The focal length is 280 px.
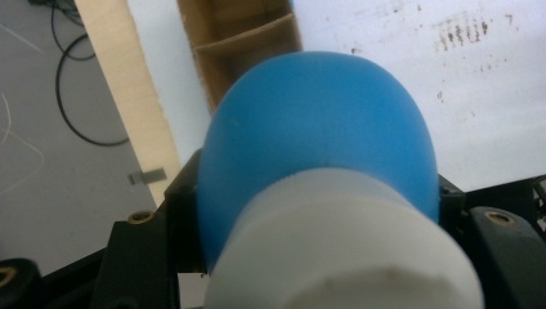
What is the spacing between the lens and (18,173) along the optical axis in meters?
1.227

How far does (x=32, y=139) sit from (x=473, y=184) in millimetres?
1545

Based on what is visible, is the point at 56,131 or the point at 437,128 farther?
the point at 56,131

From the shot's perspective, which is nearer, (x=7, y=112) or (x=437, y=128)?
(x=437, y=128)

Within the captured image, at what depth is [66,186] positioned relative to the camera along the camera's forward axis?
1.232 metres

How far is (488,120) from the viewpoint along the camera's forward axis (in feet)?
1.358

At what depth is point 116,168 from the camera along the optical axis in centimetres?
119.7

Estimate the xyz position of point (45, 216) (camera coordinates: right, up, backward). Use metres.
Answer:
(-1.047, -0.286, -1.275)

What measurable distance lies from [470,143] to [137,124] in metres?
0.533

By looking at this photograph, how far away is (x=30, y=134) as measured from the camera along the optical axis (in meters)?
1.183

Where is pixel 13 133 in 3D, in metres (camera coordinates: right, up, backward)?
(-1.109, 0.092, -1.185)

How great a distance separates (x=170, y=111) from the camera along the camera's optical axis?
0.448 metres

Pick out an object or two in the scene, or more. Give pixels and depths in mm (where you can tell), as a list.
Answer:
- white cap [341,251]
- box [241,39]: 259 mm

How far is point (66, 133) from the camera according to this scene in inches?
46.15

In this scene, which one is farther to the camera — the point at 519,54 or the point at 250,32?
the point at 519,54

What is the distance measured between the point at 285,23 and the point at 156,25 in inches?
10.27

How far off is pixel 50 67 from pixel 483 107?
1.421 m

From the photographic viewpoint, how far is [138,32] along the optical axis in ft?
1.394
